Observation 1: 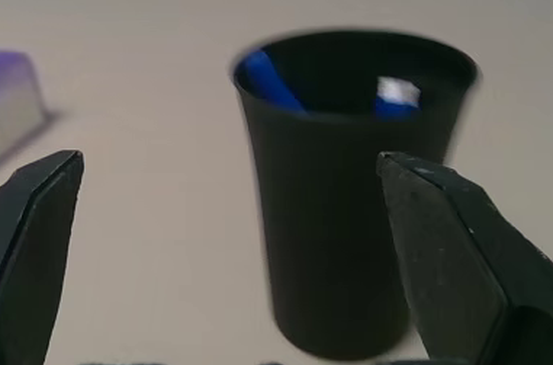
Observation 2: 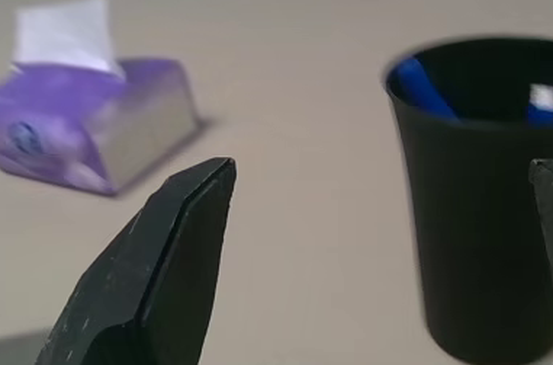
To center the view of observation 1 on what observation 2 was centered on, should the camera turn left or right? left
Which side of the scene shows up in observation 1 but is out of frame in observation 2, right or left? right
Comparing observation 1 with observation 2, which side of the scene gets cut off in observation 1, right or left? left
